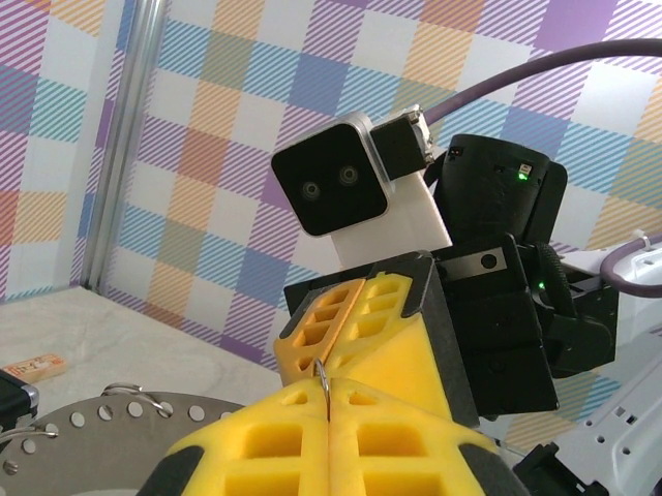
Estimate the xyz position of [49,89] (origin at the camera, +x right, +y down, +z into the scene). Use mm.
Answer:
(-423, -246, 616)

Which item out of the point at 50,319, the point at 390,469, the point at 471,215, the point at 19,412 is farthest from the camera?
the point at 50,319

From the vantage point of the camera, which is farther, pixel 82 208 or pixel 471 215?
pixel 82 208

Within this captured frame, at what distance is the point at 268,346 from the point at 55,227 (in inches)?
17.06

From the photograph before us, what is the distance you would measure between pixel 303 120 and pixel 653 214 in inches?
21.94

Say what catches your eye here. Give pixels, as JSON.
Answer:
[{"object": "keyring", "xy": [323, 374]}]

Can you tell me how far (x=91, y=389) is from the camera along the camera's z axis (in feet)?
1.607

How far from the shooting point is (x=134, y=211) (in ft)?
2.616

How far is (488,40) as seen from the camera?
2.019 ft

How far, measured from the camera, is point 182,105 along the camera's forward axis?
750 mm

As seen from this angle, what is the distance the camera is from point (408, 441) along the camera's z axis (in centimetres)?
7.2

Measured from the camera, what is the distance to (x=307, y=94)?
0.693 m

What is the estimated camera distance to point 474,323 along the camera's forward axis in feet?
0.515

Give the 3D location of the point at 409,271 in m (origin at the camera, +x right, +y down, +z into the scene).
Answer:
(0.029, 0.008, 0.143)

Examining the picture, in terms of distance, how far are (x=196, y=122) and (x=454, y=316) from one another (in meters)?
0.705

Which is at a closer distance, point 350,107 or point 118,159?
point 350,107

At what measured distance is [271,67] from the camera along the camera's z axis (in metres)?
0.702

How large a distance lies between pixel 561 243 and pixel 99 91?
0.809 m
